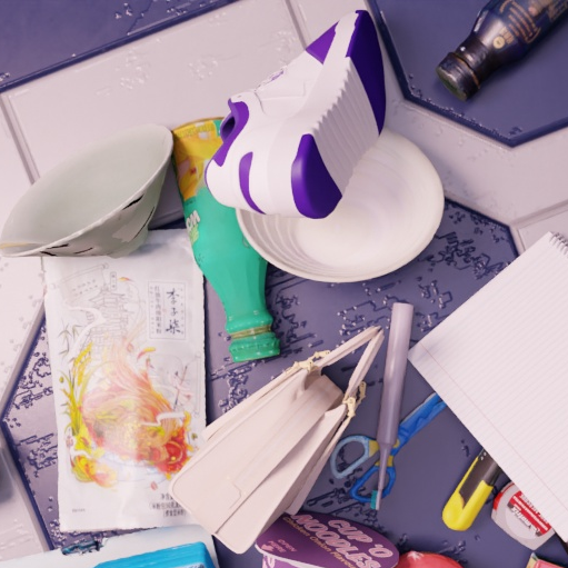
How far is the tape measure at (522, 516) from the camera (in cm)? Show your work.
Edges: (497, 493), (541, 545)
Actual size across the view ≈ 6.2 cm
Size in pixels = √((541 − 497)² + (545 − 493)²) = 68 px
Focal length ≈ 1020 px
Depth = focal length × actual size / size in pixels = 1020 × 6.2 / 68 = 93.0 cm
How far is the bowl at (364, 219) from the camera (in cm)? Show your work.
Edges: (261, 256), (434, 165)
Actual size across the view ≈ 16.9 cm
Size in pixels = √((434 − 261)² + (256 − 165)²) = 195 px
Depth = focal length × actual size / size in pixels = 1020 × 16.9 / 195 = 88.4 cm
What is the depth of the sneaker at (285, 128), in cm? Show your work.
Edges: (365, 10), (244, 209)
Actual size across the view ≈ 19.5 cm
Size in pixels = √((365 − 244)² + (209 − 10)²) = 233 px
Depth = focal length × actual size / size in pixels = 1020 × 19.5 / 233 = 85.4 cm
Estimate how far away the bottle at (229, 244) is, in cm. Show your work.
Edges: (187, 123), (263, 358)
Actual size across the view ≈ 21.9 cm
Size in pixels = √((263 − 187)² + (358 − 123)²) = 247 px
Depth = focal length × actual size / size in pixels = 1020 × 21.9 / 247 = 90.4 cm
